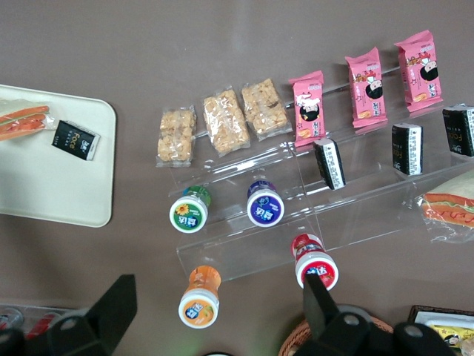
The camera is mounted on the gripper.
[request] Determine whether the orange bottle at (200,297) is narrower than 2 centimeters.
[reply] no
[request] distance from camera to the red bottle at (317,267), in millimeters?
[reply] 377 millimeters
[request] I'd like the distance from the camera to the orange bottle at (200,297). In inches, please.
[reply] 15.2 inches
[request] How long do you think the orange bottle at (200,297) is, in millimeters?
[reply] 94 millimeters
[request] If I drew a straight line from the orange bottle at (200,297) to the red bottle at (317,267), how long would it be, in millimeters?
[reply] 163 millimeters
